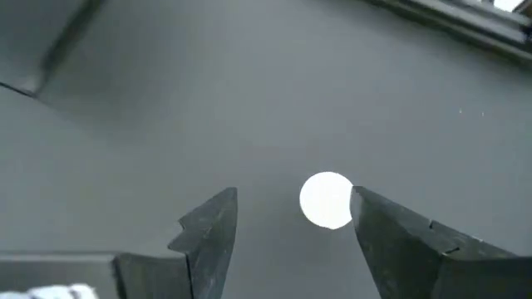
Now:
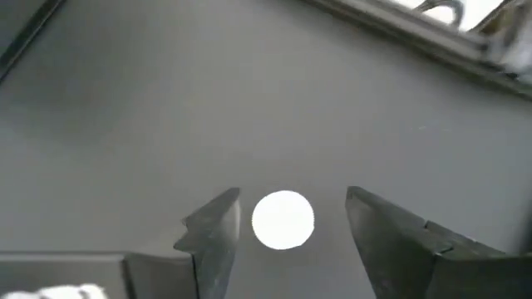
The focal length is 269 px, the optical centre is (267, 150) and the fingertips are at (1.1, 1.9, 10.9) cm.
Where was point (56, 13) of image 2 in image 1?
[98, 10]
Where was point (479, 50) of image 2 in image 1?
[523, 31]
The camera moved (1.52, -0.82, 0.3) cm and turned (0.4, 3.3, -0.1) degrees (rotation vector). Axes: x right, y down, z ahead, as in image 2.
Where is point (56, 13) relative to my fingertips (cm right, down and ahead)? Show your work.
Same point in image 1: (98, 10)
Lens distortion: small
With the camera's turn undone = (98, 10) rotated by (-0.4, -3.3, 0.1) degrees = (76, 7)
Disparity in x = 76 - 56 = 20 px
Pixels from centre = 76 - 267 = -191 px
Depth = (focal length * move right - pixels from centre * move ahead) / disparity = (269 * 1.52 - (-191) * 0.3) / 20 = (408.88 - (-57.3)) / 20 = 466.18 / 20 = 23.3 cm
Right of the camera ≈ -18.5 cm
Down from the camera ≈ -12.0 cm
Offset = (right, down, depth) - fingertips = (-18.5, -12.0, 23.3) - (1.1, 1.9, 10.9) = (-19.6, -13.9, 12.4) cm
If I closed now, would that point be between the fingertips? no
